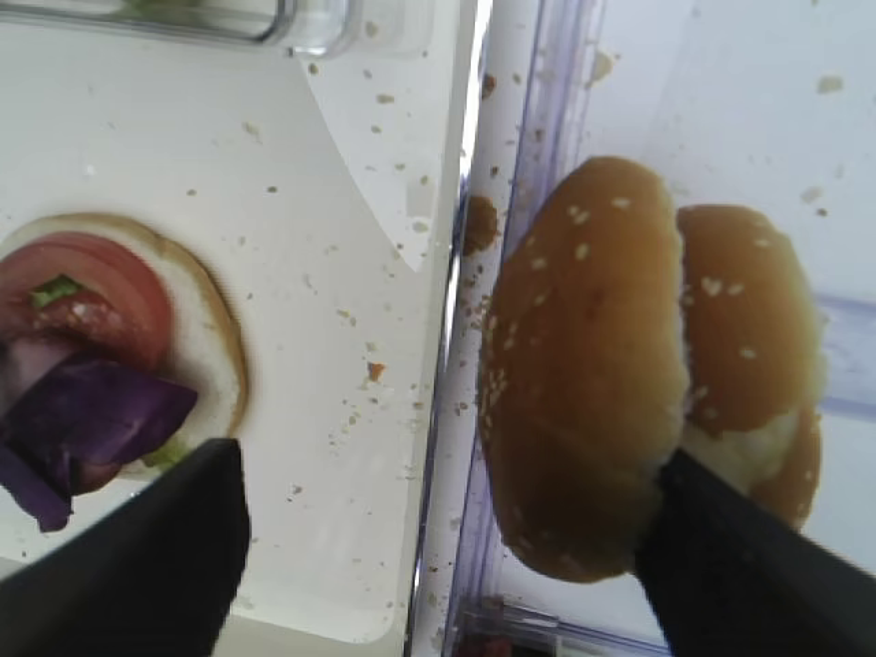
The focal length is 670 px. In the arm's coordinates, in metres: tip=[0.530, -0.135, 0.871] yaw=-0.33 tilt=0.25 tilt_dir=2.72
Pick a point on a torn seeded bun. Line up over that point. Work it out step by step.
Torn seeded bun: pixel (582, 382)
Where the gripper would land: (515, 309)
Gap right in the picture ≈ 0.023 m
Gap up in the picture ≈ 0.023 m (measured in the arm's xy plane; from this camera angle, the point appears below the landing spot)
Picture right, in the arm's axes = (cos(yaw), sin(yaw)) = (cos(-0.33), sin(-0.33)) = (0.946, -0.324)
Picture up, in the arm's axes = (-sin(yaw), cos(yaw)) = (0.324, 0.946)
Move = gap right × picture right + gap up × picture up = 0.023 × (0.946, -0.324) + 0.023 × (0.324, 0.946) = (0.029, 0.014) m
Goal = tip + move = (0.530, -0.135) + (0.029, 0.014) = (0.559, -0.121) m
Length of the move = √(0.029² + 0.014²) = 0.032 m
Lined up before the move (within 0.02 m)? 0.032 ≥ 0.02, so no
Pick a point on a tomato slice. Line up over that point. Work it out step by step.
Tomato slice: pixel (123, 314)
Where the gripper would land: (515, 309)
Gap right in the picture ≈ -0.115 m
Gap up in the picture ≈ -0.001 m
Picture right, in the arm's axes = (cos(yaw), sin(yaw)) = (cos(-0.33), sin(-0.33)) = (0.946, -0.324)
Picture up, in the arm's axes = (-sin(yaw), cos(yaw)) = (0.324, 0.946)
Move = gap right × picture right + gap up × picture up = -0.115 × (0.946, -0.324) + (-0.001) × (0.324, 0.946) = (-0.109, 0.036) m
Goal = tip + move = (0.530, -0.135) + (-0.109, 0.036) = (0.421, -0.099) m
Length of the move = √((-0.109)² + 0.036²) = 0.115 m
Lined up before the move (within 0.02 m)? 0.115 ≥ 0.02, so no
